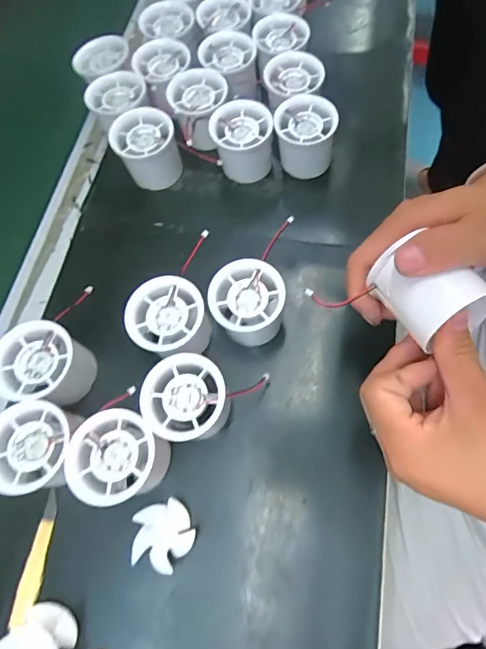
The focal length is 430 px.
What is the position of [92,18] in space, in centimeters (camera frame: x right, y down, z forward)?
(-32.9, -67.2, 92.0)

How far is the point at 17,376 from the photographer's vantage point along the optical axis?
327mm

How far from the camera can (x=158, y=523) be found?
31.8 cm

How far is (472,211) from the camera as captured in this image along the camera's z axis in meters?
0.226

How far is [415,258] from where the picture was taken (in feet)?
0.718

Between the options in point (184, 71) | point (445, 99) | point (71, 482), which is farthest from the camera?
point (445, 99)

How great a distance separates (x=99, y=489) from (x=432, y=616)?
0.344m

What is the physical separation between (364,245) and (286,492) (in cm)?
19.7

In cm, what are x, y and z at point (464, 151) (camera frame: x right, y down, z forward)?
(40.6, -31.7, 72.7)

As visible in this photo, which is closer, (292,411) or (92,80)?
(292,411)

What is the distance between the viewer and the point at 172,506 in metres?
0.322

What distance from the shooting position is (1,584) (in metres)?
0.332

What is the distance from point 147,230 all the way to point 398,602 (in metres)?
0.426

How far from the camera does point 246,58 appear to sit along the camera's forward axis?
15.83 inches

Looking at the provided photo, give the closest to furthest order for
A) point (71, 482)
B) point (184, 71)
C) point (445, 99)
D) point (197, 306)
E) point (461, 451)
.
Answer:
point (461, 451) → point (71, 482) → point (197, 306) → point (184, 71) → point (445, 99)

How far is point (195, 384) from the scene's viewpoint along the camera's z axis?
312 millimetres

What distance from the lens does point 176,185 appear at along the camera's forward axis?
0.418m

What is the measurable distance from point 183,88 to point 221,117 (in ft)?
0.188

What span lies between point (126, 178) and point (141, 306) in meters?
0.165

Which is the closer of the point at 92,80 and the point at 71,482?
the point at 71,482

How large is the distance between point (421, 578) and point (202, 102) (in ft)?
1.632

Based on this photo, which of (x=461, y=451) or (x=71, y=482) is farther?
(x=71, y=482)

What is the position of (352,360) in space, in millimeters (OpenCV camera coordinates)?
(92, 29, 354)
